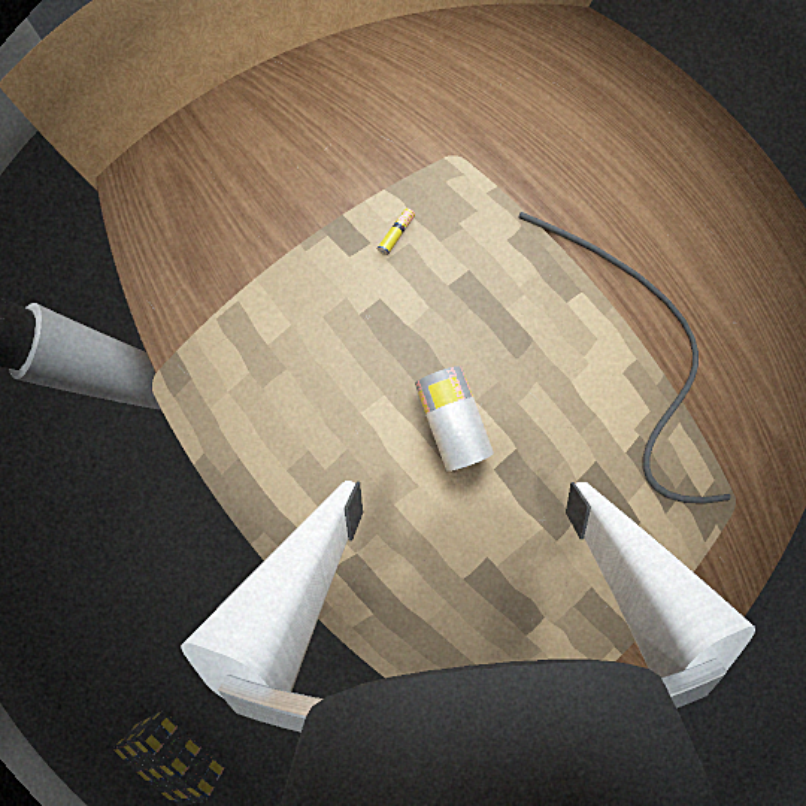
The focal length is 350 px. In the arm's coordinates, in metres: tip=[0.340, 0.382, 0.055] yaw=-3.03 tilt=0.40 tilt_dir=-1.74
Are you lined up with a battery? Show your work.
Battery: pixel (454, 418)
Going straight down, the gripper lands at: (443, 480)
Error right in the image ≈ 0.003 m
Error up in the image ≈ 0.041 m
Image right, in the arm's axes = (cos(yaw), sin(yaw)) = (cos(-3.03), sin(-3.03)) = (-0.994, -0.111)
Image up, in the arm's axes = (-sin(yaw), cos(yaw)) = (0.111, -0.994)
Move = error right × image right + error up × image up = 0.003 × (-0.994, -0.111) + 0.041 × (0.111, -0.994) = (0.002, -0.041) m
Target = tip + move = (0.340, 0.382) + (0.002, -0.041) = (0.342, 0.341) m
Length of the move = √(0.002² + (-0.041)²) = 0.041 m
Lined up (within 0.02 m)? 0.041 ≥ 0.02, so no
